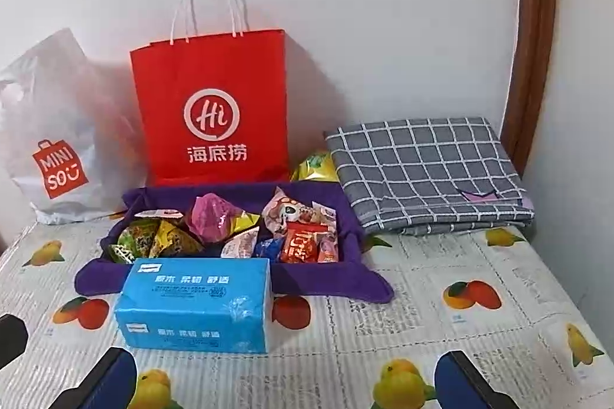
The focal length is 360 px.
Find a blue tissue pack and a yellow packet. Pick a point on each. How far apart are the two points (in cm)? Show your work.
Blue tissue pack: at (196, 305), depth ≈ 33.4 cm
Yellow packet: at (314, 167), depth ≈ 59.2 cm
Gap in the image plane ≈ 23.1 cm
Depth gap = 59.2 − 33.4 = 25.8 cm
Straight-line distance = √(gap in the image plane² + depth gap²) = √(23.1² + 25.8²) = 34.6 cm
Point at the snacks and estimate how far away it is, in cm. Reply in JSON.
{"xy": [232, 232], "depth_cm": 48.5}
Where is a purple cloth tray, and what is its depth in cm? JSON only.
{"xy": [326, 285], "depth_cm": 41.7}
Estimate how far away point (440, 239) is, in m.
0.508
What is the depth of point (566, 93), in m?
0.463
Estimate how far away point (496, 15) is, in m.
0.492
